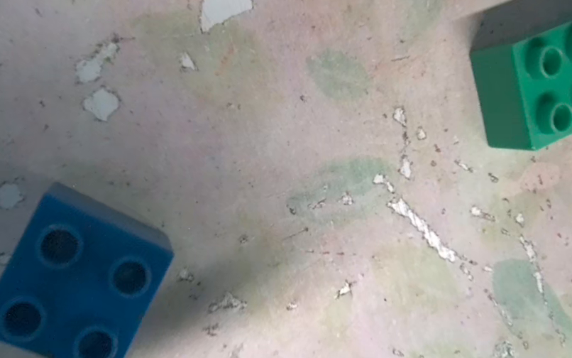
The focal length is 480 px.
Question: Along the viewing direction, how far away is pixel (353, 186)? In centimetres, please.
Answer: 14.7 centimetres

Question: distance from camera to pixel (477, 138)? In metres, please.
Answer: 0.159 metres

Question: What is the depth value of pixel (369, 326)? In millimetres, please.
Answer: 155 millimetres

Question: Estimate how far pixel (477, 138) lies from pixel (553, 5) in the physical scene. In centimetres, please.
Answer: 5.2 centimetres

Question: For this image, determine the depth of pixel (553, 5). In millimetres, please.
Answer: 162 millimetres

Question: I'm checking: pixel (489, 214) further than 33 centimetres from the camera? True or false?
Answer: false

